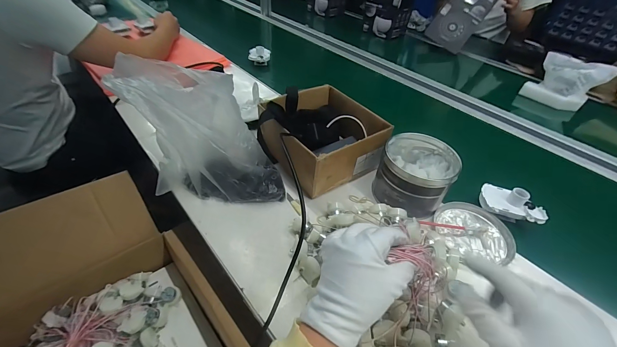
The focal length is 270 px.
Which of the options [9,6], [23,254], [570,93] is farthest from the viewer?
[570,93]

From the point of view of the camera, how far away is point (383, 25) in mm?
1196

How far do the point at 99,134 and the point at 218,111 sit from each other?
718 mm

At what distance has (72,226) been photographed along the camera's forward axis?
1.449 ft

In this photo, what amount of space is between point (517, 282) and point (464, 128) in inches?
52.07

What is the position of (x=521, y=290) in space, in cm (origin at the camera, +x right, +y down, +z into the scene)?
(19.0, 10.5, 24.1)

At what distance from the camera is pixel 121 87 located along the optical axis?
1.322ft

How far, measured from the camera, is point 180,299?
508 millimetres

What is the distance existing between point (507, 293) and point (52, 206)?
60.7 cm

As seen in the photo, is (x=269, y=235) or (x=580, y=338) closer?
(x=580, y=338)

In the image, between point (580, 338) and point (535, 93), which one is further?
point (535, 93)

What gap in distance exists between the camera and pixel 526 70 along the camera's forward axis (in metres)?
1.03

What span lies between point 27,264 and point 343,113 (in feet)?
1.96

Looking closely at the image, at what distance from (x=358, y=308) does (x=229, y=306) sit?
0.884ft

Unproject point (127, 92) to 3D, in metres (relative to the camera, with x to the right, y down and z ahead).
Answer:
(-0.268, -0.121, 0.401)

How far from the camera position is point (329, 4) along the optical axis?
4.475 feet

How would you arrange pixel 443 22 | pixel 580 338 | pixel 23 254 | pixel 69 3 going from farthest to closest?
pixel 443 22, pixel 69 3, pixel 23 254, pixel 580 338

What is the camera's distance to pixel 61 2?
0.59 metres

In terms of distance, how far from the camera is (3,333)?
392mm

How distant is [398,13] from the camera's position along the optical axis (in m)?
1.15

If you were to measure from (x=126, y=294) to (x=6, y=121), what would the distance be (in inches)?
22.94

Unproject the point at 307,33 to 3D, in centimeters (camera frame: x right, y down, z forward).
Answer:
(-0.3, -61.2, 118.5)

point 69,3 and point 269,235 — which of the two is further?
point 69,3
